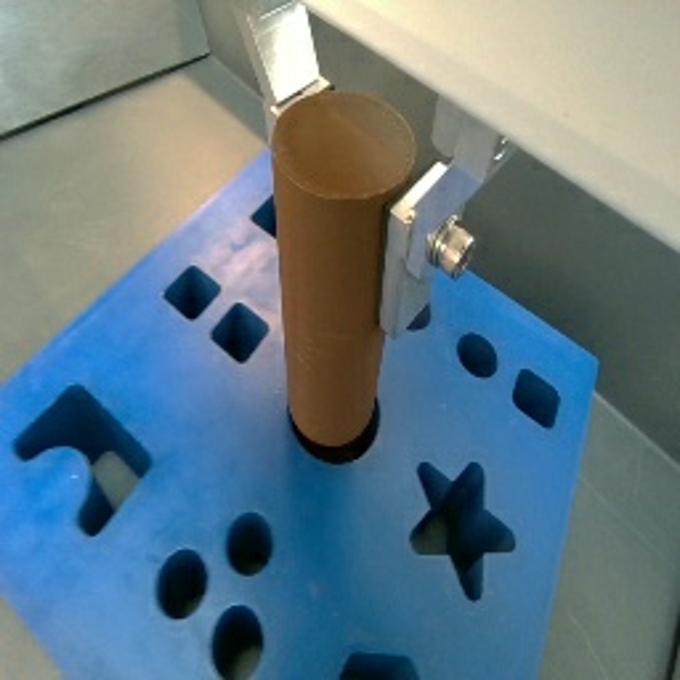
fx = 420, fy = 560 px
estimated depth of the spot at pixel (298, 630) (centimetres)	15.0
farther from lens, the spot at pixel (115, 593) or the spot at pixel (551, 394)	spot at pixel (551, 394)
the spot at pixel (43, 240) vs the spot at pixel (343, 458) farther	spot at pixel (43, 240)
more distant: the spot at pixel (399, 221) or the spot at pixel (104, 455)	spot at pixel (104, 455)
